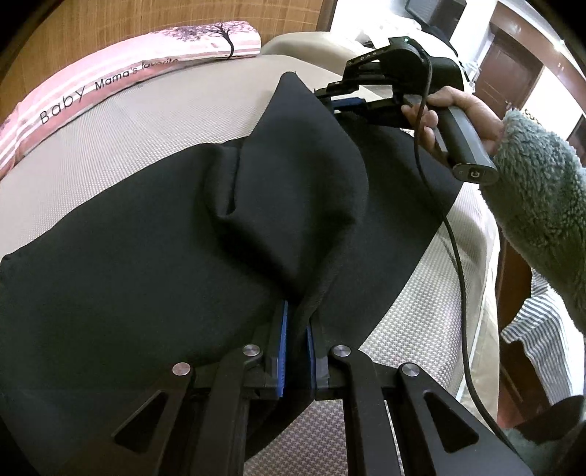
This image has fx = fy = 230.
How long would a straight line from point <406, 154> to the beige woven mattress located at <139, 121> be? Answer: ~33.6 centimetres
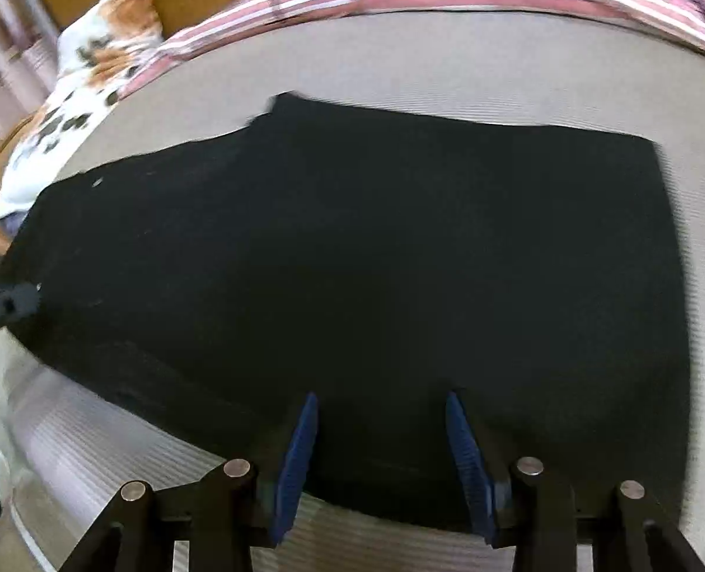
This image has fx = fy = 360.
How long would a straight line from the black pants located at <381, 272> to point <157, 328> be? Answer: ~12.5 centimetres
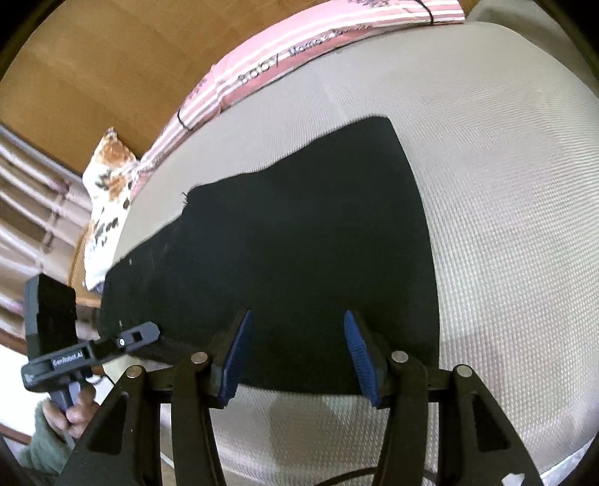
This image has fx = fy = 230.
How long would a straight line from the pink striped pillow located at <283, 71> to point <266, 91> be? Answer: ~5.4 centimetres
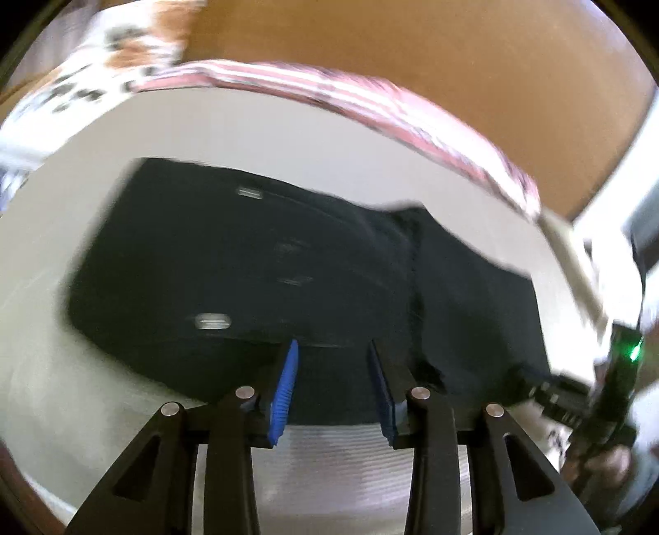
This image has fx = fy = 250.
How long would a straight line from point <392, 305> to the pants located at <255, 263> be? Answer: ~12.2 centimetres
